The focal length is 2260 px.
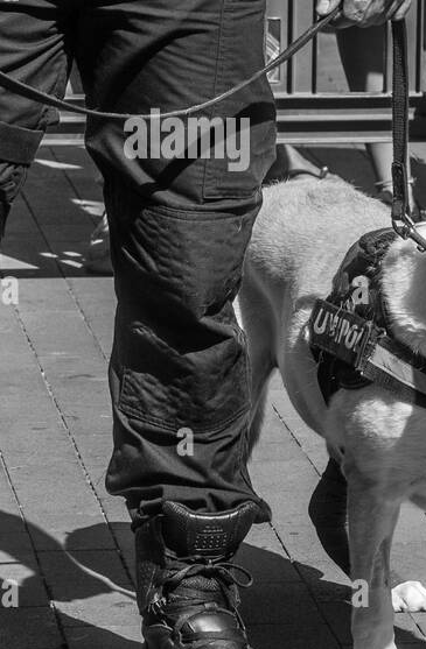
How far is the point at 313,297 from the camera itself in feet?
14.3

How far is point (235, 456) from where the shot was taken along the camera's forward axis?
13.1 feet

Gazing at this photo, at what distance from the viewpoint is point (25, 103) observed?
146 inches

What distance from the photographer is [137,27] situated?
3696 mm

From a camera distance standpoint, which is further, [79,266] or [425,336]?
[79,266]

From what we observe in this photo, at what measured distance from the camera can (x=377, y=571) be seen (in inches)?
159

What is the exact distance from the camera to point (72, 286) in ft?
21.5

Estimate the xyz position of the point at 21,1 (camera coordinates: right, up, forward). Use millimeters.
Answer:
(-311, 526, 3652)

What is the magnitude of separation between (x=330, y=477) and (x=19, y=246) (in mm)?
2767

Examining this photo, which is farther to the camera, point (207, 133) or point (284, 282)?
point (284, 282)

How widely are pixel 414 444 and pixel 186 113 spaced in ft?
2.39

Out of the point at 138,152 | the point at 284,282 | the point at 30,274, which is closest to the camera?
the point at 138,152

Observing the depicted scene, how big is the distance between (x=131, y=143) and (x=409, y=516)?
1.53 metres

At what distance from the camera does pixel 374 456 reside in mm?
3986

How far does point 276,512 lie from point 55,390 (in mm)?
933

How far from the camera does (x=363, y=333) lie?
158 inches

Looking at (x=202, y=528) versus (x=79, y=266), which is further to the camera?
(x=79, y=266)

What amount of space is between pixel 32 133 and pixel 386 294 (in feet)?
2.44

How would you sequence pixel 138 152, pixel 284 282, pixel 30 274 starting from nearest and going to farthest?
pixel 138 152 → pixel 284 282 → pixel 30 274

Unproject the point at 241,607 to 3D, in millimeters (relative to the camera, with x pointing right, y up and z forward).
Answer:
(54, -549, 4427)

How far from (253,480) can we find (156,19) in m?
1.69

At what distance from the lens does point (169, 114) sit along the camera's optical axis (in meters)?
3.72

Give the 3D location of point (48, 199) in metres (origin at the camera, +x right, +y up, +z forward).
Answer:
(-0.54, 0.41, 7.46)
